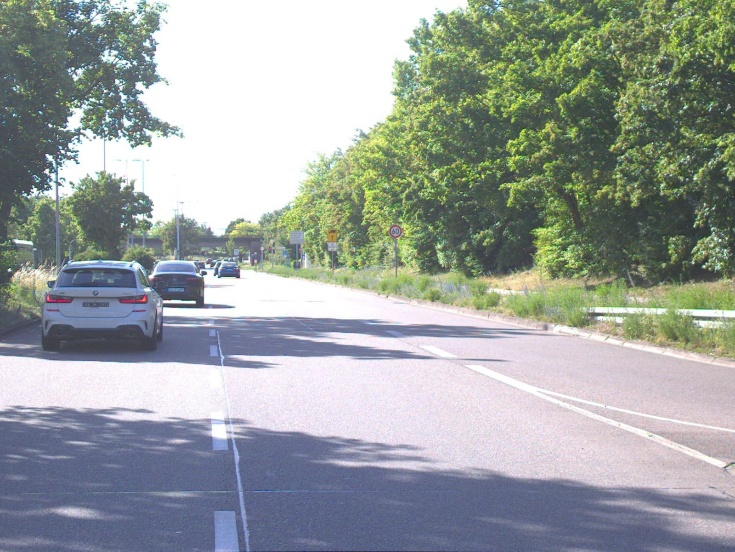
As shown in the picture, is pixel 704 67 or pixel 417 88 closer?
pixel 704 67

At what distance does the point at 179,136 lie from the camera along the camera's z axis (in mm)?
46858

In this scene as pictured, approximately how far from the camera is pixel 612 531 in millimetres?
8860

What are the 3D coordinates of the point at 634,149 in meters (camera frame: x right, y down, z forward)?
(7.49, -3.53, 44.29)

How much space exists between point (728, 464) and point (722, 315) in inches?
593

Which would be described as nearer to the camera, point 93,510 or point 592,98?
point 93,510

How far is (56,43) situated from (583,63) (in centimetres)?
1908

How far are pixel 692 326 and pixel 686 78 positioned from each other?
31.3 feet

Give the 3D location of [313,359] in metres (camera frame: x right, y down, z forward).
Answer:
(-0.80, 1.22, 23.18)

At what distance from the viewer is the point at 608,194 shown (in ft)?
148

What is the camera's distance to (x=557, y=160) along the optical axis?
4723 centimetres

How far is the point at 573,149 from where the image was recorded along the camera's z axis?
46.5 meters

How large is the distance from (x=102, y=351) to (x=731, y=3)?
1642cm

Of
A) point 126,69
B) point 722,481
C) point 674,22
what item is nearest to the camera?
point 722,481

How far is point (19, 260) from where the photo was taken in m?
34.7

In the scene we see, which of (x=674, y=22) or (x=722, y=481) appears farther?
(x=674, y=22)

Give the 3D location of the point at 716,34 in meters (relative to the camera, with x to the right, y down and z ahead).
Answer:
(7.24, -4.96, 32.73)

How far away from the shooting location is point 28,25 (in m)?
33.8

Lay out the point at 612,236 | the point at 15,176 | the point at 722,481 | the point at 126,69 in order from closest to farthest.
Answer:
the point at 722,481
the point at 15,176
the point at 126,69
the point at 612,236

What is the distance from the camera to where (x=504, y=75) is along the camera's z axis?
5339 centimetres

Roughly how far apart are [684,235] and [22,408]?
3172cm

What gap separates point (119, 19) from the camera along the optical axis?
4500 cm

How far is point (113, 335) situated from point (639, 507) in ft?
49.9
